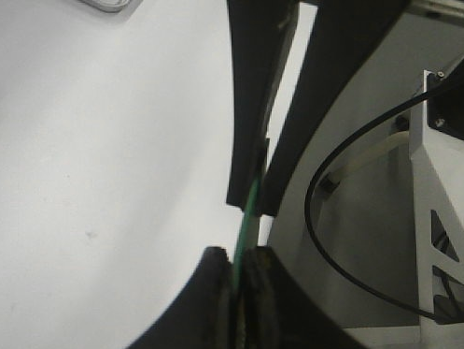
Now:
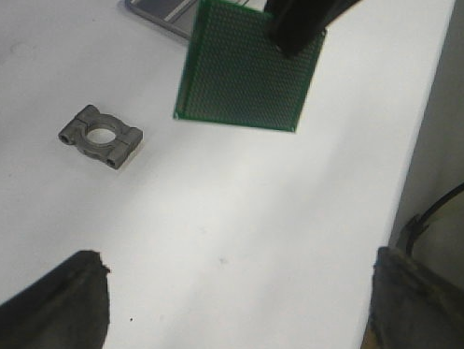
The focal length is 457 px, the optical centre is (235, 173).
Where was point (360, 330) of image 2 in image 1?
hidden
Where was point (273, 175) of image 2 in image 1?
[151, 136]
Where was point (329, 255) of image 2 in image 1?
[213, 218]
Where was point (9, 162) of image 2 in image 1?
out of view
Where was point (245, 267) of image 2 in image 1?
[117, 239]
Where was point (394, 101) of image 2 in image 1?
hidden
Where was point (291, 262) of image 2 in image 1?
[172, 229]
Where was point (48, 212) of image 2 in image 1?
out of view
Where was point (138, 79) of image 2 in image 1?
out of view
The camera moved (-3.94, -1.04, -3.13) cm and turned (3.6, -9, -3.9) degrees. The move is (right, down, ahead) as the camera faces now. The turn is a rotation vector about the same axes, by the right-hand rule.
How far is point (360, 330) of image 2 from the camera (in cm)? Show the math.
In image 1: hidden, so can't triangulate
Depth by eye ≈ 32.5 cm
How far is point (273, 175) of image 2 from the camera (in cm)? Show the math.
In image 1: (151, 136)
Lens distortion: small
With the camera's turn undone = (151, 136) rotated by (-3.6, 9, 3.9) degrees = (226, 162)
Parallax in x = 226 - 273 = -47 px
Pixels from centre = 226 - 235 = -9 px
Depth = (focal length × move right - pixels from centre × move ahead) / parallax = (457 × (-3.94) - (-9) × (-3.13)) / (-47) = (-1800.58 - 28.17) / (-47) = -1828.75 / (-47) = 38.9 cm
